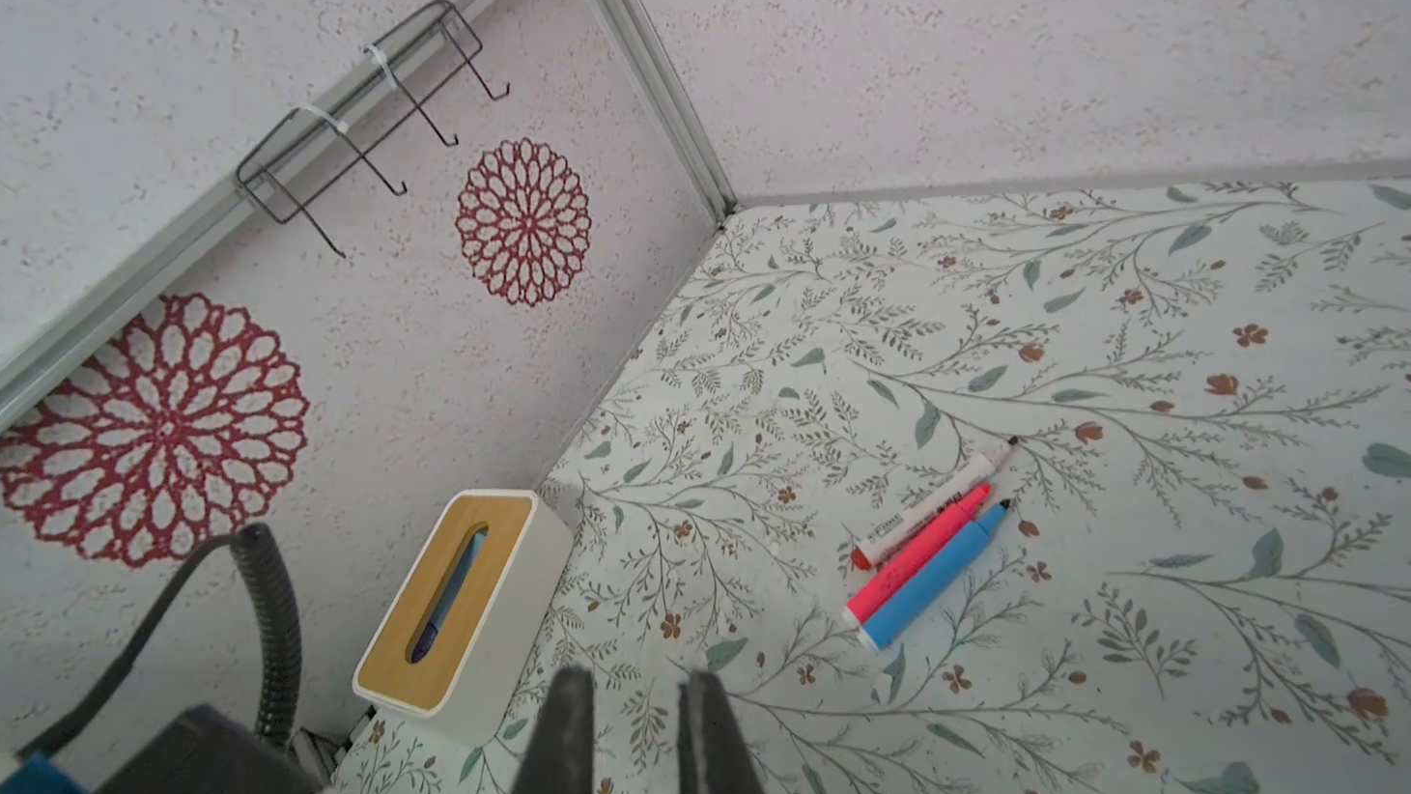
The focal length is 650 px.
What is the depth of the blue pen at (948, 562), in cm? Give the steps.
Actual span ≈ 12.2 cm
Edges: (866, 645), (1010, 501)
Span in the image = √((1010 - 866)² + (645 - 501)²) = 204 px
Distance = focal length × actual span / span in the image = 650 × 12.2 / 204 = 38.9 cm
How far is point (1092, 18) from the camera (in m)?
0.50
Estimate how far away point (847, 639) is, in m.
0.41
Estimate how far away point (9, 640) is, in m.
0.47
